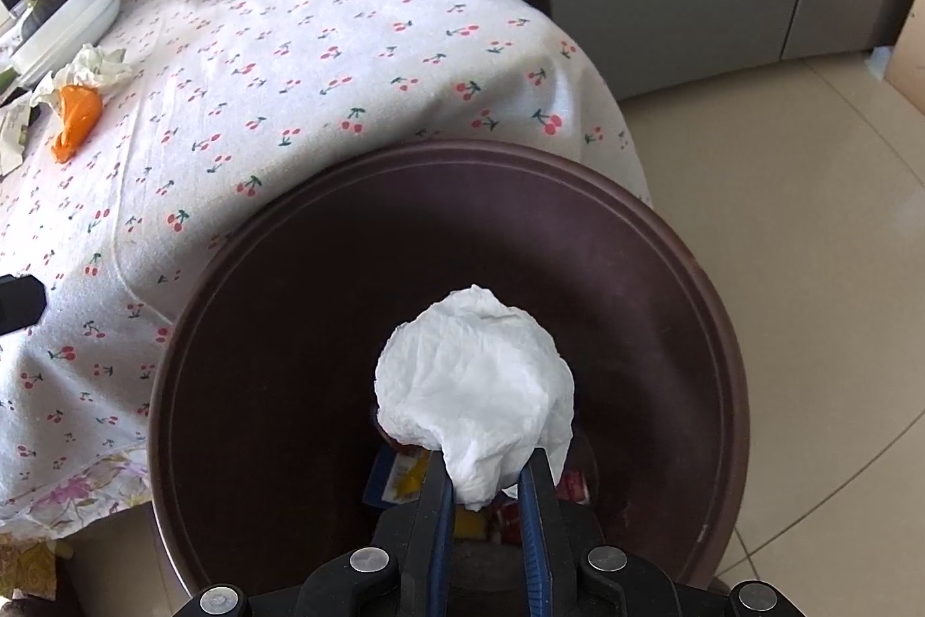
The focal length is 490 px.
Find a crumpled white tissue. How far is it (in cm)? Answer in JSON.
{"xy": [476, 396], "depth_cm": 11.9}
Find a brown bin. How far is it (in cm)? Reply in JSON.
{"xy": [717, 343], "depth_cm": 17.3}
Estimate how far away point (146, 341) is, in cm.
22.4
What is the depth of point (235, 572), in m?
0.179
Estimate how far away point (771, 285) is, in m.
0.469
